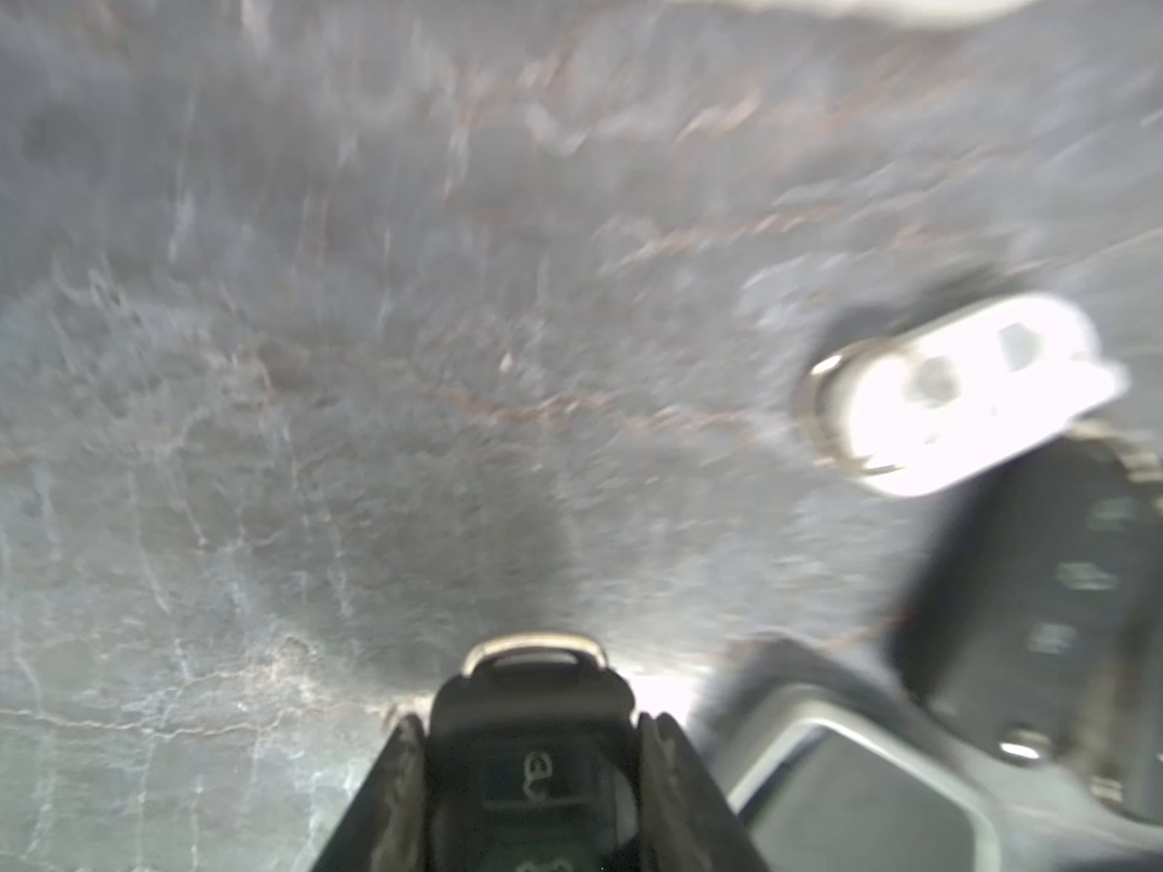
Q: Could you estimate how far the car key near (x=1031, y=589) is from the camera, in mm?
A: 120 millimetres from the camera.
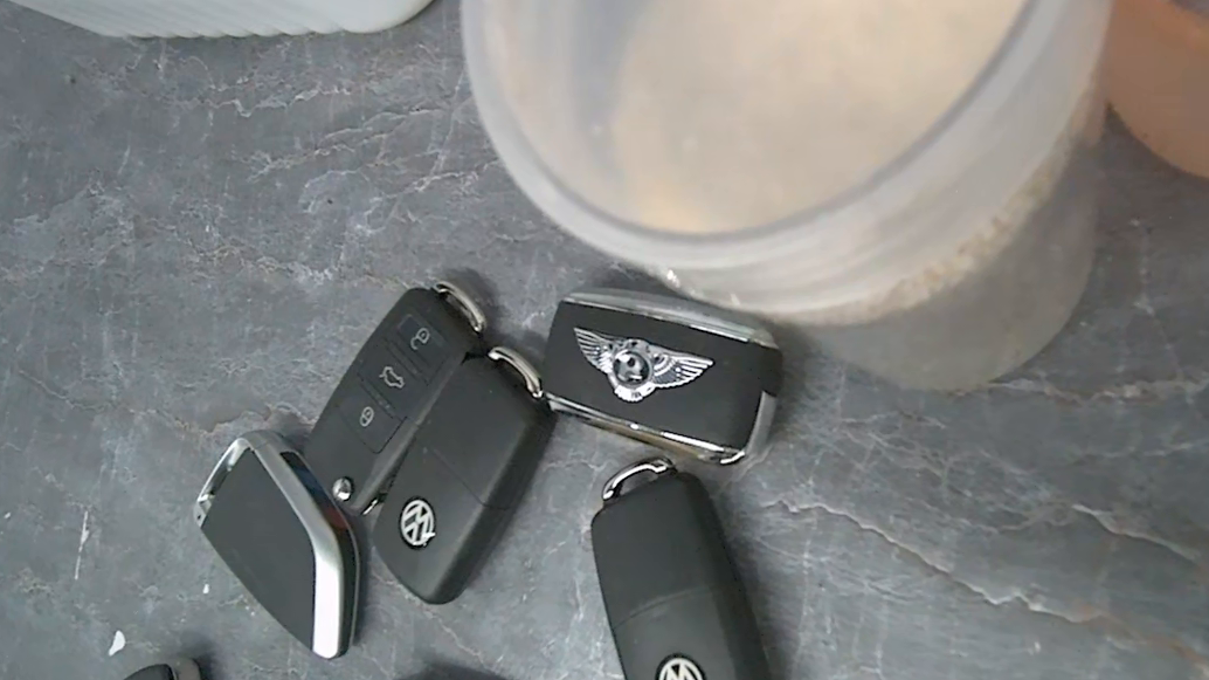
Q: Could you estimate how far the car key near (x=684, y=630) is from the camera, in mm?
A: 184 millimetres from the camera.
